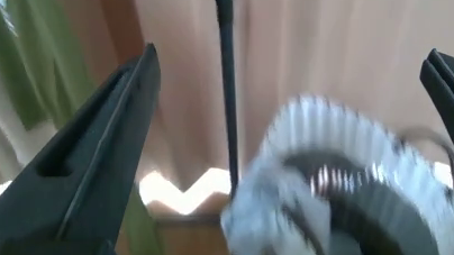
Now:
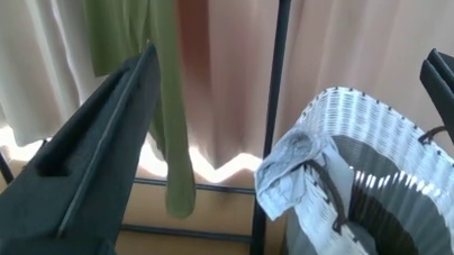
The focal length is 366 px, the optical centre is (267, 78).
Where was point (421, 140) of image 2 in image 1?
[395, 148]
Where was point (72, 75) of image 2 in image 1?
[1, 128]
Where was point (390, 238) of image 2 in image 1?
[374, 245]
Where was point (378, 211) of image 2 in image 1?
[358, 219]
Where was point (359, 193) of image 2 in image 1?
[337, 205]
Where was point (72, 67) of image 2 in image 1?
out of view
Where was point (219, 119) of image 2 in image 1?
[179, 146]
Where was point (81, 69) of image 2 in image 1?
[10, 123]
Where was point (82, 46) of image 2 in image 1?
[5, 96]
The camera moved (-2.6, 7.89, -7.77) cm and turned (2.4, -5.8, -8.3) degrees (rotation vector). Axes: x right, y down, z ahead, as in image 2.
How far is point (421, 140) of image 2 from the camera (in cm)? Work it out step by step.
In image 1: (395, 148)
Lens distortion: small
With the camera's turn undone = (395, 148) rotated by (-2.4, 5.8, 8.3) degrees = (426, 189)
Shift in y = 189 - 140 = 49 px
Pixels from centre = 189 - 78 = 111 px
Depth = (focal length × move down - pixels from centre × move ahead) / shift = (366 × 7.89 - 111 × (-7.77)) / 49 = (2887.74 - (-862.47)) / 49 = 3750.21 / 49 = 76.5 cm
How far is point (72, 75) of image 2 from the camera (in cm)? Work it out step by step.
In image 1: (1, 128)
Lens distortion: too large to triangulate
Depth by eye ≈ 101.1 cm
